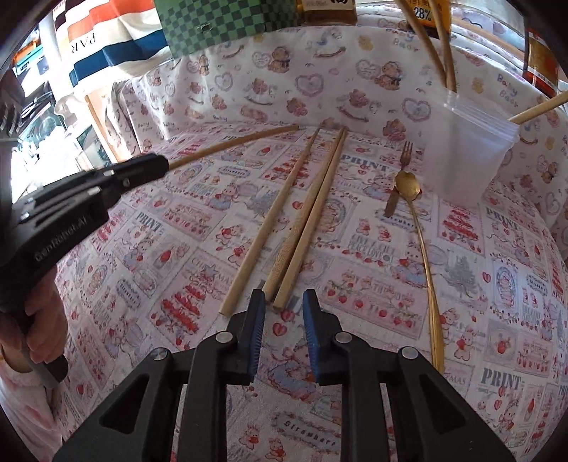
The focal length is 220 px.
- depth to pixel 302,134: 26.1cm
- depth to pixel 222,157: 25.2cm
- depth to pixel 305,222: 16.6cm
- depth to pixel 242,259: 15.9cm
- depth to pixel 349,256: 14.9cm
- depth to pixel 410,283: 12.9cm
